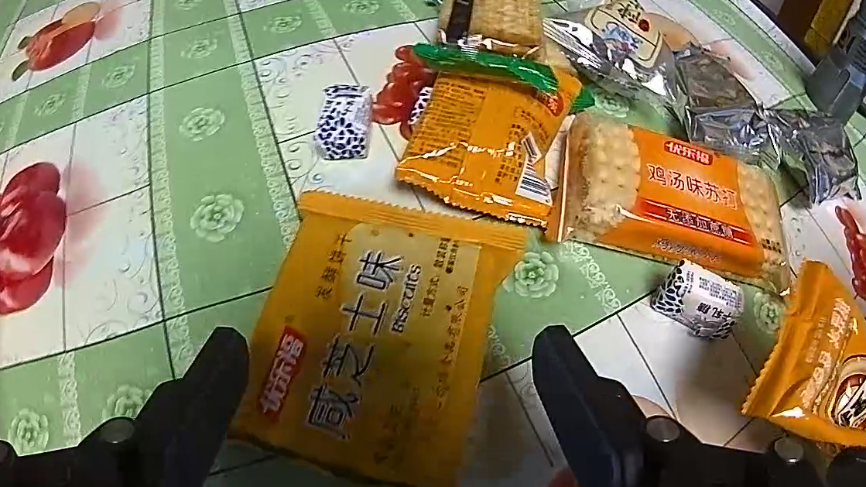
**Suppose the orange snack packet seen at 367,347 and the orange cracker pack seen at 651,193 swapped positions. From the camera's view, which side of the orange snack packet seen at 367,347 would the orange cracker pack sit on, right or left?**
left

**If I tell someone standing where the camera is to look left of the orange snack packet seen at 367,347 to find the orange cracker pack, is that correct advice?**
no

